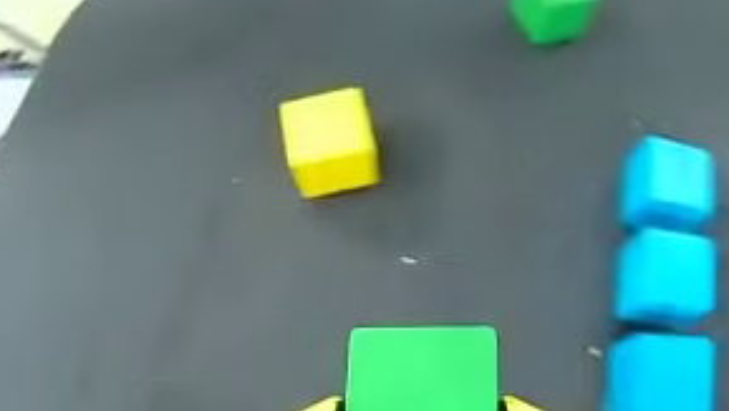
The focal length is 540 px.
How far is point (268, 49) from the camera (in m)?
0.254
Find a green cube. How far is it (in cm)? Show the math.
Position in the image: (425, 397)
Opposite edges: (344, 399), (498, 399)
Size in the image = 498 − 344 = 154 px
True size ≈ 3.0 cm
Depth = focal length × true size / size in the image = 540 × 3.0 / 154 = 10.5 cm
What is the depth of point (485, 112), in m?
0.243
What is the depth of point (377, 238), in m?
0.215
